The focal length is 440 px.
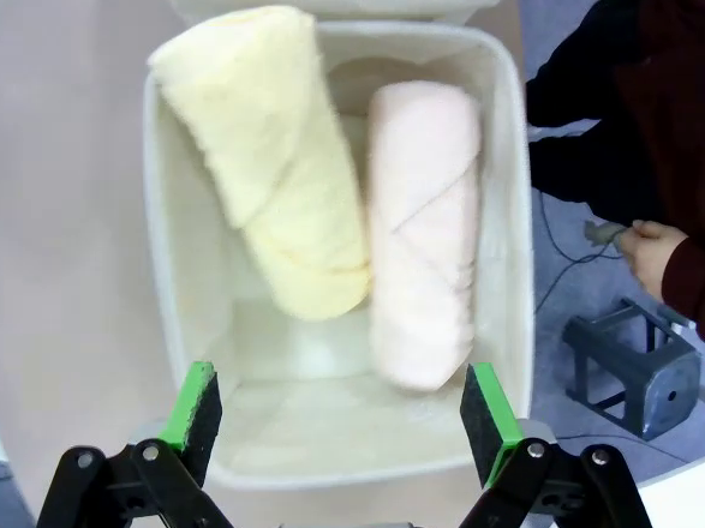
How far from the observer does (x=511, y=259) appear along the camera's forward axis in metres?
0.267

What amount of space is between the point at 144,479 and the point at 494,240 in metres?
0.263

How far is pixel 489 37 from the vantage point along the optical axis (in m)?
0.232

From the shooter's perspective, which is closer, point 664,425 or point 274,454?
point 274,454

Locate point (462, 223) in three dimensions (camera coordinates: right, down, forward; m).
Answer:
(0.073, -0.027, 0.281)

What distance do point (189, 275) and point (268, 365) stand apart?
140mm

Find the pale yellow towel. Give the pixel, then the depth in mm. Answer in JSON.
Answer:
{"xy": [272, 149], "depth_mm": 205}

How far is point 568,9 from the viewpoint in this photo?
107.4 cm

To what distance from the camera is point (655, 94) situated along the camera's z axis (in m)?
0.363

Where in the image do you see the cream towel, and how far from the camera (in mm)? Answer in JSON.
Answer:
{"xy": [422, 221], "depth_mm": 274}

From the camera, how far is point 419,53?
255 mm

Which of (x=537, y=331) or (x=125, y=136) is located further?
(x=537, y=331)

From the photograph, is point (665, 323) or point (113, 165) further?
point (665, 323)

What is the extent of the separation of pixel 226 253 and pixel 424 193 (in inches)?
6.83

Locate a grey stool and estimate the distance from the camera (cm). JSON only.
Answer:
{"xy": [626, 371], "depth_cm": 110.1}

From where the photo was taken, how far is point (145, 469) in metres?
0.080

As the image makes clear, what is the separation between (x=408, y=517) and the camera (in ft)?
1.385

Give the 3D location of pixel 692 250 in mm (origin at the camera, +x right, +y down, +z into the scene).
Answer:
(375, -16, 379)

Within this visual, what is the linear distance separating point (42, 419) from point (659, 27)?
0.789 meters

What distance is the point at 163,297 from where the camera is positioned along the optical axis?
233 mm
